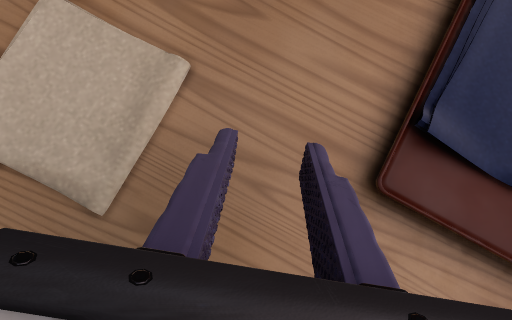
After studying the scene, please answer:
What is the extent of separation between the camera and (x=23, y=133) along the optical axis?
28.7 centimetres

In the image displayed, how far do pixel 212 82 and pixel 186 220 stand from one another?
218mm

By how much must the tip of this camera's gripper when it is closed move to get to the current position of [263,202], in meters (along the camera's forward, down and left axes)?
(0.082, 0.040, 0.002)

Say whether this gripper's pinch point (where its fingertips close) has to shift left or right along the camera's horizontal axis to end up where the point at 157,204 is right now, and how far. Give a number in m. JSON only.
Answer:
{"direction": "left", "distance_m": 0.090}

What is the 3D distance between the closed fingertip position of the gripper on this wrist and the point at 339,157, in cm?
11.3

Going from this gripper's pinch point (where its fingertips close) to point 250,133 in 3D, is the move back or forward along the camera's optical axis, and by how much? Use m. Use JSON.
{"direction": "forward", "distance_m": 0.092}

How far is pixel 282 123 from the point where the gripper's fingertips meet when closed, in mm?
101

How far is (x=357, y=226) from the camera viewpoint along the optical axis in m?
0.12

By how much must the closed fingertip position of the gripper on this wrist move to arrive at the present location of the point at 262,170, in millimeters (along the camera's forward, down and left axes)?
(87, 13, 2)

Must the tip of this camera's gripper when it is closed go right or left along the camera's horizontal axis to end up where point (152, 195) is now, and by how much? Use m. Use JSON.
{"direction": "left", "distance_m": 0.095}

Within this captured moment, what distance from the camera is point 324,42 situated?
1.049 feet

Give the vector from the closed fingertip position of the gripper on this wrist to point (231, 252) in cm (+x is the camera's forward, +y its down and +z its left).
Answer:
(7.3, 8.0, 2.8)

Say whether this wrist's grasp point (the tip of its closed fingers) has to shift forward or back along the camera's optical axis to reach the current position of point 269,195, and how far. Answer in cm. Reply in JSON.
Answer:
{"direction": "forward", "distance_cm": 8.3}

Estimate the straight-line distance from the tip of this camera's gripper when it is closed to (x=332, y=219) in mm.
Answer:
89

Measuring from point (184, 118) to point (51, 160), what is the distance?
0.372 feet

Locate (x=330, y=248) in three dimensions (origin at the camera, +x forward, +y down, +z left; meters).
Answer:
(0.115, 0.030, -0.025)

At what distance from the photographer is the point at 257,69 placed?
1.022 ft

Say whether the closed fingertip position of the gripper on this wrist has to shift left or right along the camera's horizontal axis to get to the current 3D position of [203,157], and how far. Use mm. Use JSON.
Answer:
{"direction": "left", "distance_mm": 32}

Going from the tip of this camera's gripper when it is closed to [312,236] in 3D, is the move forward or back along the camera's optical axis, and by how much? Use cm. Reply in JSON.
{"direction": "back", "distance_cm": 6.3}
